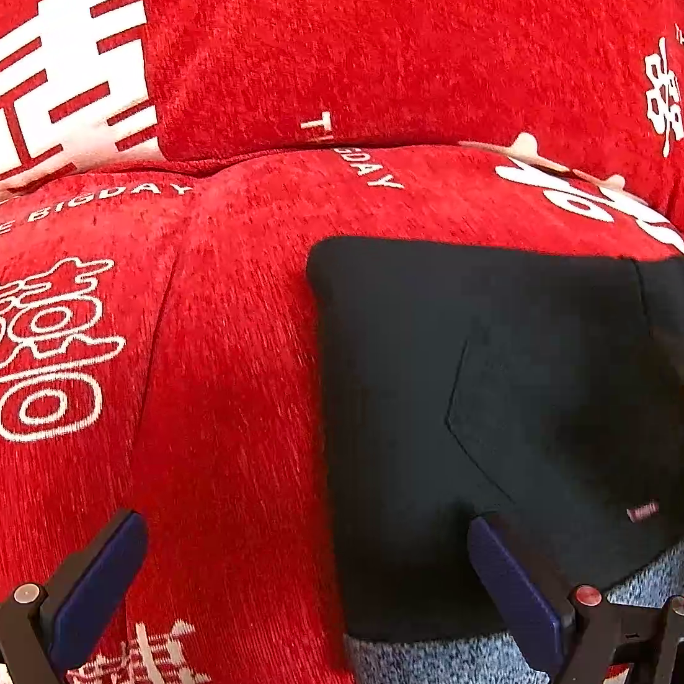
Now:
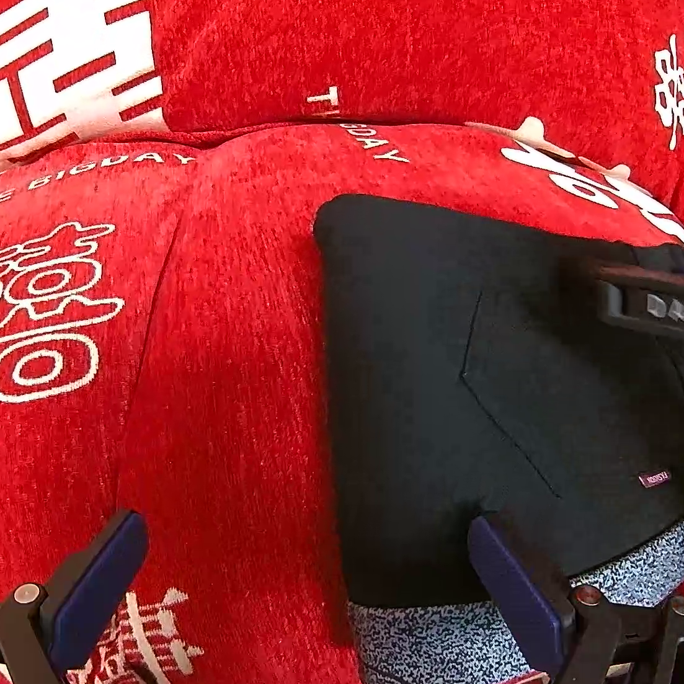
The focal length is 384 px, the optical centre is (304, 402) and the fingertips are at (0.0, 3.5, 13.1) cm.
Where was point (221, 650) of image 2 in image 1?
[227, 676]
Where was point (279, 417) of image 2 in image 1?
[278, 460]
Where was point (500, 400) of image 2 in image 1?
[485, 447]
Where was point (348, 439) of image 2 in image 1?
[340, 489]
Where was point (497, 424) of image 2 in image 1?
[484, 471]
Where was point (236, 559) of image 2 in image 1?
[241, 593]
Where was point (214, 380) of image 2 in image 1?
[214, 421]
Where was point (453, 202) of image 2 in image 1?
[448, 230]
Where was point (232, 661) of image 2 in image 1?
out of view
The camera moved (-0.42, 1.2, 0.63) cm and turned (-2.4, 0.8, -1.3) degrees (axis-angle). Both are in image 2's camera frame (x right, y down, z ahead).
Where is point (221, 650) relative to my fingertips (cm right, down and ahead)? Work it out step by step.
Match in image 1: (227, 676)
Lens distortion: too large to triangulate
Estimated depth ≈ 15.1 cm
Right of the camera ≈ -3.9 cm
Down from the camera ≈ 11.7 cm
From the fingertips = (right, down, depth) - fingertips = (-3.9, 11.7, 15.1) - (0.0, 3.5, 13.1) = (-3.9, 8.2, 2.0) cm
Between the fingers? no
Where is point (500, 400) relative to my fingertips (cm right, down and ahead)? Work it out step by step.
Match in image 1: (485, 447)
Lens distortion: too large to triangulate
Estimated depth ≈ 11.6 cm
Right of the camera ≈ 6.5 cm
Down from the camera ≈ -0.1 cm
From the fingertips = (right, down, depth) - fingertips = (6.5, -0.1, 11.6) - (0.0, 3.5, 13.1) = (6.5, -3.6, -1.5) cm
Between the fingers? no
